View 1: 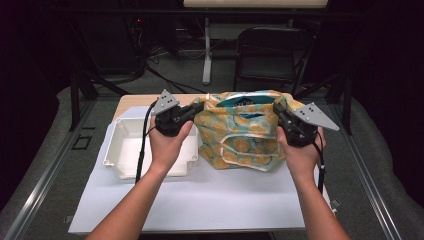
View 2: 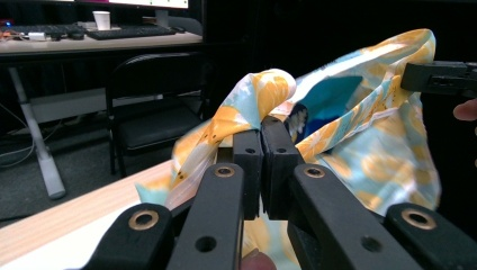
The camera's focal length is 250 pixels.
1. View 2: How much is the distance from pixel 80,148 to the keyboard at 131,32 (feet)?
approx. 3 feet
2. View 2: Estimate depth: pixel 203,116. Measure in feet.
approx. 4 feet
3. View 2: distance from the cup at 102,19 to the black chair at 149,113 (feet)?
approx. 2 feet
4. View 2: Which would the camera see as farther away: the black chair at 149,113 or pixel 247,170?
the black chair at 149,113
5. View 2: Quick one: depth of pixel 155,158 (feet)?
approx. 5 feet
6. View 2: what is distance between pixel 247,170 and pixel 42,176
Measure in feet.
approx. 6 feet
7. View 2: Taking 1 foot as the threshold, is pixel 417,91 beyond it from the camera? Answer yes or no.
no
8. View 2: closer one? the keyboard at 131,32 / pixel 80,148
the keyboard at 131,32
